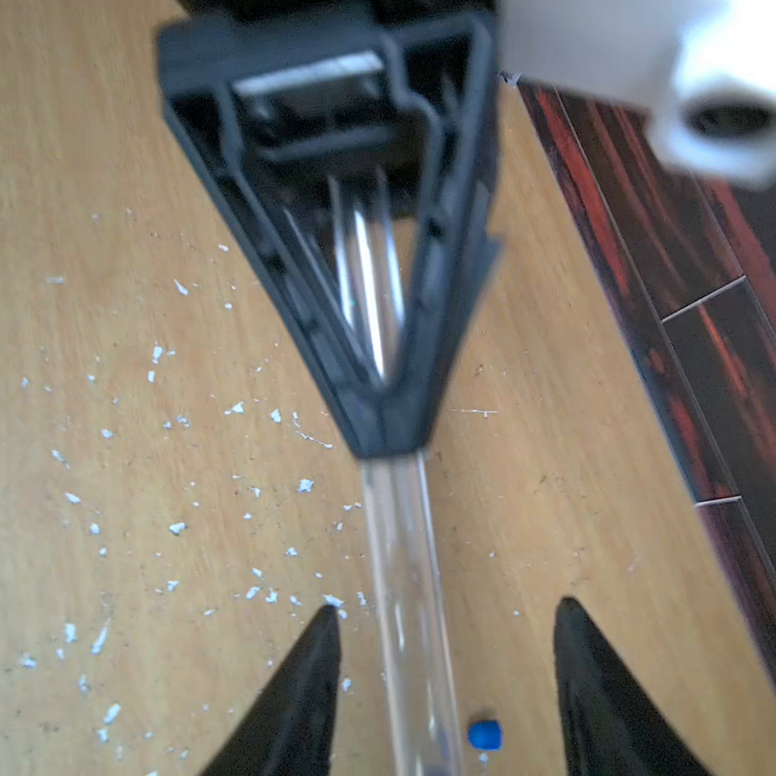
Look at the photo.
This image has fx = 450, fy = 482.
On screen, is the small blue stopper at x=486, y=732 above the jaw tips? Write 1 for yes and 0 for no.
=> 0.
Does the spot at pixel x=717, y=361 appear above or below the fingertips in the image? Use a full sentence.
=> The spot at pixel x=717, y=361 appears above the fingertips in the image.
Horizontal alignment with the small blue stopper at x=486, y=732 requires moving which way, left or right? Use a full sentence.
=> With respect to the fingers, the small blue stopper at x=486, y=732 is located on the right.
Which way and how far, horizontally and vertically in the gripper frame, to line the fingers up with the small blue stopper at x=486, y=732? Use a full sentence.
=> To center the small blue stopper at x=486, y=732 on the tool axis, the gripper moves 0.032 m right and 0.269 m down.
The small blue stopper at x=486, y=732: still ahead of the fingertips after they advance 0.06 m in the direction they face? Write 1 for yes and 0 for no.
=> 1
